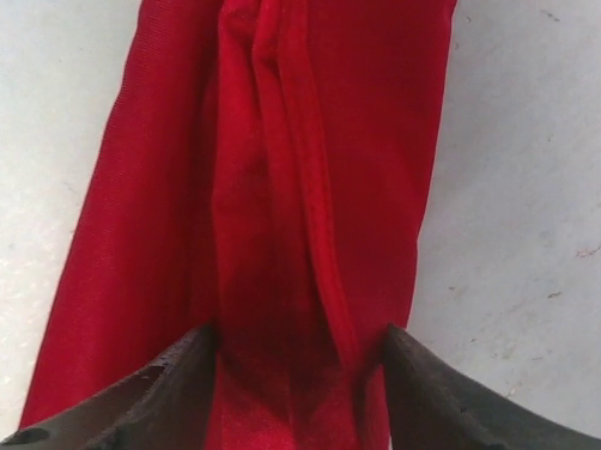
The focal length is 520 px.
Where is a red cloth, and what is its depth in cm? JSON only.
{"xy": [248, 226], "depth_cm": 12.8}
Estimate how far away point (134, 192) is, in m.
0.135
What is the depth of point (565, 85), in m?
0.169
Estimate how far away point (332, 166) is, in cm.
12.6
